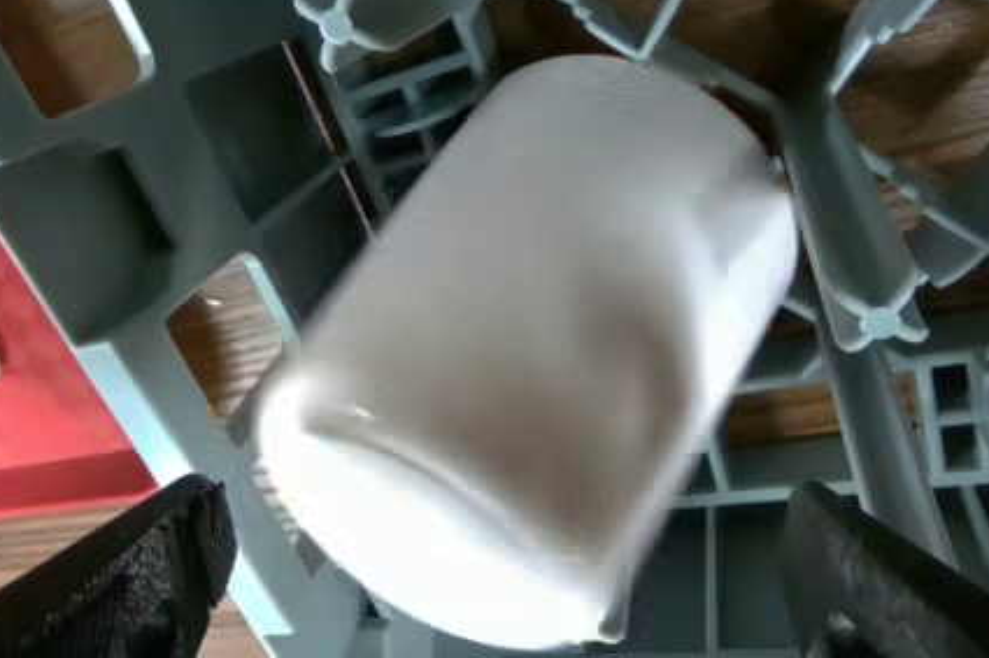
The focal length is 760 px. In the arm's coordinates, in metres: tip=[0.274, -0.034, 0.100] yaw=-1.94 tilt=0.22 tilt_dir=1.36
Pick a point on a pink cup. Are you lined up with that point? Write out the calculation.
Pink cup: pixel (529, 333)
Spot straight below the gripper: (495, 514)
Offset right in the picture: about 0.000 m
Offset up in the picture: about 0.016 m
Picture right, in the arm's axes = (cos(yaw), sin(yaw)) = (cos(-1.94), sin(-1.94)) = (-0.361, -0.933)
Picture up, in the arm's axes = (-sin(yaw), cos(yaw)) = (0.933, -0.361)
Move = offset right * picture right + offset up * picture up = 0.000 * (-0.361, -0.933) + 0.016 * (0.933, -0.361) = (0.015, -0.006) m
New position = tip + move = (0.274, -0.034) + (0.015, -0.006) = (0.289, -0.040) m
Distance to move = sqrt(0.015^2 + (-0.006)^2) = 0.016 m
Lined up (within 0.02 m)? 0.016 < 0.02, so yes
